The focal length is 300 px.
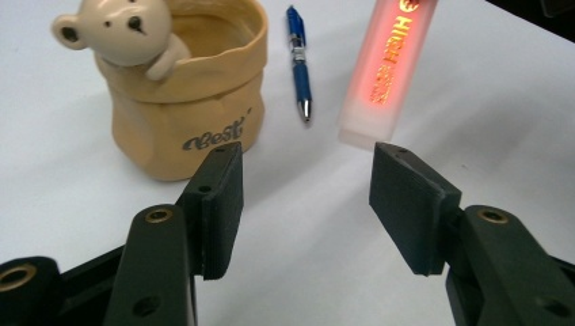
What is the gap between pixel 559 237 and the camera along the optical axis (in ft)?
0.601

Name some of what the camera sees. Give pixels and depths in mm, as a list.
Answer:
- holder (183, 102): 125 mm

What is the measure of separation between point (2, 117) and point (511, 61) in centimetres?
43.3

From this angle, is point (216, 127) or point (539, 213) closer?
point (216, 127)

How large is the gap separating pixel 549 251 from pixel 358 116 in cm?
15.4

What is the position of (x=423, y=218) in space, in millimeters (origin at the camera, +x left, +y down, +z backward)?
(-37, 15, -80)

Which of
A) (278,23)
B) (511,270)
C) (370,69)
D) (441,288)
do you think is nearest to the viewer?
(511,270)

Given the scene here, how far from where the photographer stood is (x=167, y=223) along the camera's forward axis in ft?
0.221

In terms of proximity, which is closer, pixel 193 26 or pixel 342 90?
pixel 193 26

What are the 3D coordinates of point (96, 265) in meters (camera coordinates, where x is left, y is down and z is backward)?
(0.040, 0.022, -0.062)

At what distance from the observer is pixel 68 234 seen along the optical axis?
14.4cm

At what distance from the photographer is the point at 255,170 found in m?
0.181

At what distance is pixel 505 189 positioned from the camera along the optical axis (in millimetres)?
200

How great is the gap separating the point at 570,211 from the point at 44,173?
12.88 inches

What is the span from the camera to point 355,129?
0.130 meters

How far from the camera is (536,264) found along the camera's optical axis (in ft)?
0.188

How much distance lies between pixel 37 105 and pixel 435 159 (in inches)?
10.54

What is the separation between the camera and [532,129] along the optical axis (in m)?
0.241
